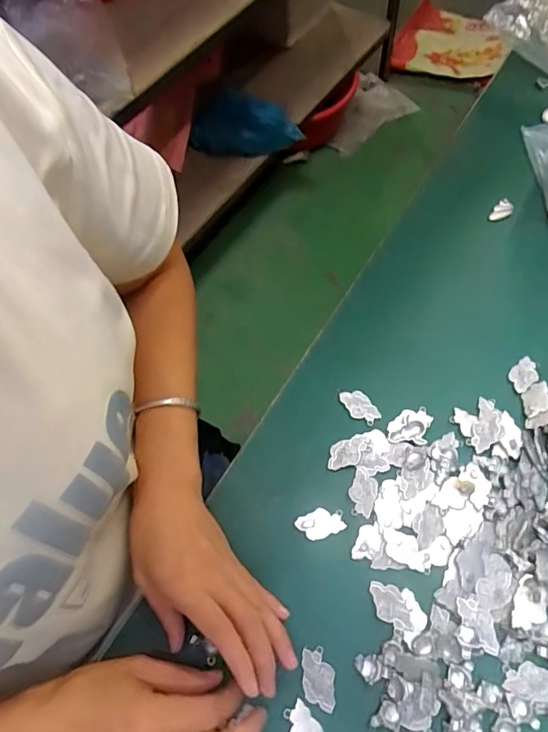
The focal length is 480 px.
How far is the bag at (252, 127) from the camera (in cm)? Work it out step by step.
Edges: (193, 116), (303, 136)
Actual size ≈ 29.6 cm
Size in pixels = sqrt((303 - 193)^2 + (136 - 116)^2) = 112 px
Distance from the camera = focal length * actual size / size in pixels = 480 * 29.6 / 112 = 126.9 cm
